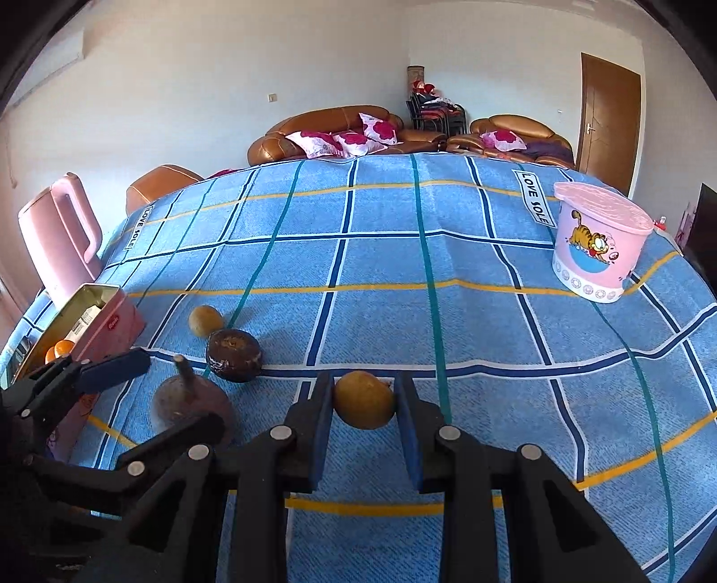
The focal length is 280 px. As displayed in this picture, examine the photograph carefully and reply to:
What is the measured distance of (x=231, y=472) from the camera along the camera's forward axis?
61 mm

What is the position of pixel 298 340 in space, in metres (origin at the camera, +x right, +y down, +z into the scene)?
(-0.043, 0.021, 0.183)

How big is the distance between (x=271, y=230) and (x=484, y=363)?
0.819ft

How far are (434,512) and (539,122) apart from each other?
4006 millimetres

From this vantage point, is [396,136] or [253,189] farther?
[396,136]

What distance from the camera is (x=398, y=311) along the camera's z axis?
0.627ft

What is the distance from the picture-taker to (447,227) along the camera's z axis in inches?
10.45

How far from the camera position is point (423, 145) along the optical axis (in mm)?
2552

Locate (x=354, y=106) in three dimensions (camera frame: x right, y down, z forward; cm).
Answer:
(-8.5, -229.5, 250.7)

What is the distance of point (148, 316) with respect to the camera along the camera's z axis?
21.9cm

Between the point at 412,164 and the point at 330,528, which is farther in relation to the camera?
the point at 412,164

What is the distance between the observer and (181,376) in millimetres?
120

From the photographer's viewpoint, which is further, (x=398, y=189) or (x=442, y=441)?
(x=398, y=189)

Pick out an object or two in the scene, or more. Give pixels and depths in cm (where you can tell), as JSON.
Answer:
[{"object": "blue checked cloth", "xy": [403, 269], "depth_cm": 22.6}, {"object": "pink lidded tub", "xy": [598, 251]}, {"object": "small yellow fruit", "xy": [364, 399], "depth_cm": 10.5}]

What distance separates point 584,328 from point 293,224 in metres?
0.30

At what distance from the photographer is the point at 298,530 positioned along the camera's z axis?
94 mm

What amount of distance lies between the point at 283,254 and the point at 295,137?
7.444ft

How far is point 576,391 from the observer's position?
12.8 cm
